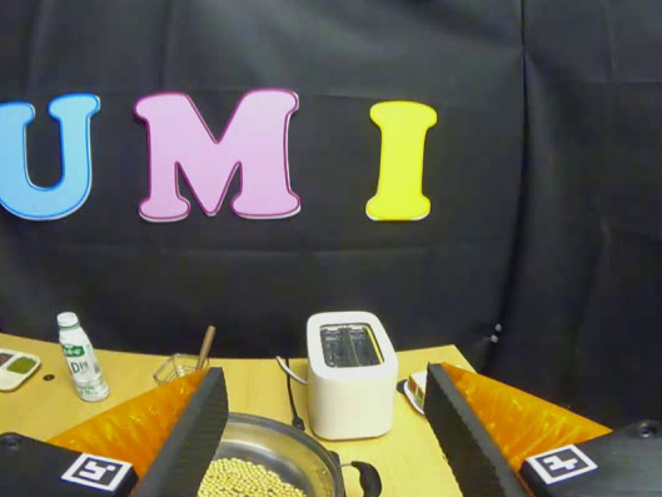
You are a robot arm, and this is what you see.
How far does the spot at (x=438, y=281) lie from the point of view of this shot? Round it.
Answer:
approximately 104 centimeters
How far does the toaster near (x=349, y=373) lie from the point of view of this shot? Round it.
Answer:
approximately 53 centimeters
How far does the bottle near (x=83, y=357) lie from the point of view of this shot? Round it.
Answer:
approximately 61 centimeters
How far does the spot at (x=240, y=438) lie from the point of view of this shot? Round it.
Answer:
approximately 47 centimeters
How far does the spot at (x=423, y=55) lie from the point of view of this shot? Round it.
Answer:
approximately 90 centimeters
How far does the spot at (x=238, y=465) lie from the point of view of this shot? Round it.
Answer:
approximately 44 centimeters
